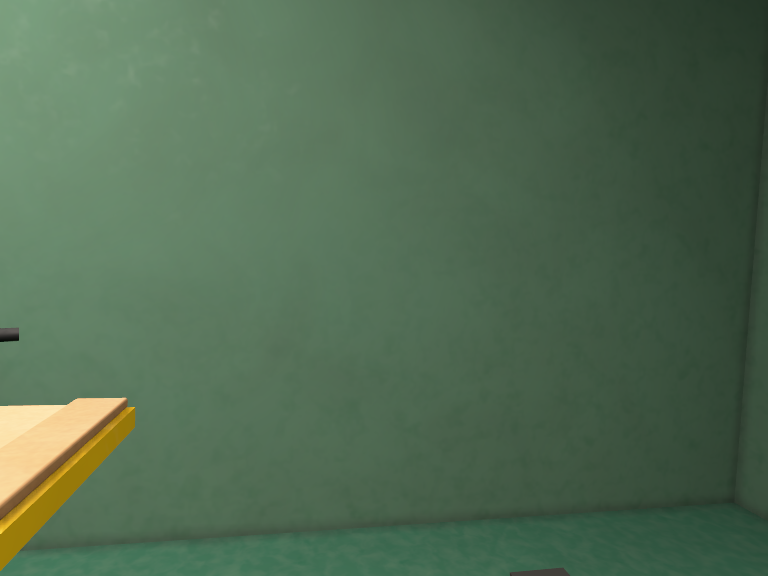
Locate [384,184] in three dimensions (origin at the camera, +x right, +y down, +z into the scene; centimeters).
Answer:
(0.2, -31.6, 146.0)

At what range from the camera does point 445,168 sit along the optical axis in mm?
1493

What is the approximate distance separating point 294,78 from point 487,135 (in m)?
0.613

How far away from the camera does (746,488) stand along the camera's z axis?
1731 millimetres

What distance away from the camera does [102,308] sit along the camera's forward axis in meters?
1.331

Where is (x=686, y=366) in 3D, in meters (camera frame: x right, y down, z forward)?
(1.076, 0.279, 1.702)

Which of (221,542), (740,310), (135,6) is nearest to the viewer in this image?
(135,6)

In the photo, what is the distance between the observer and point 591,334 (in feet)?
5.326

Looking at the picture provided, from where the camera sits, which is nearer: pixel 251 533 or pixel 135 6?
pixel 135 6

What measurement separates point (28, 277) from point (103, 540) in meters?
0.770

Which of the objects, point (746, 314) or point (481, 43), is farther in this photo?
point (746, 314)

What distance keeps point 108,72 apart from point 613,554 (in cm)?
198.8

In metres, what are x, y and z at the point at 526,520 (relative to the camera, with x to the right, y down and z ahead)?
(0.474, 0.774, 1.593)

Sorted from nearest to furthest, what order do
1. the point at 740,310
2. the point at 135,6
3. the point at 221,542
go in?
the point at 135,6 → the point at 221,542 → the point at 740,310

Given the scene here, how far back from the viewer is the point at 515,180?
1.539 meters

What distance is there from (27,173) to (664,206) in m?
1.953

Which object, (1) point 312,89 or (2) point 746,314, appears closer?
(1) point 312,89

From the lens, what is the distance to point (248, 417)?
1.423 meters

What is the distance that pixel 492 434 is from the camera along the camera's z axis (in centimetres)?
157.6

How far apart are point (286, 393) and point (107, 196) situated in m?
0.747

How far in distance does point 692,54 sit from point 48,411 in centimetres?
203.1

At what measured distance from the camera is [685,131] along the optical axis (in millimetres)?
1646

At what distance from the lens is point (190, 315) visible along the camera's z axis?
4.513 feet
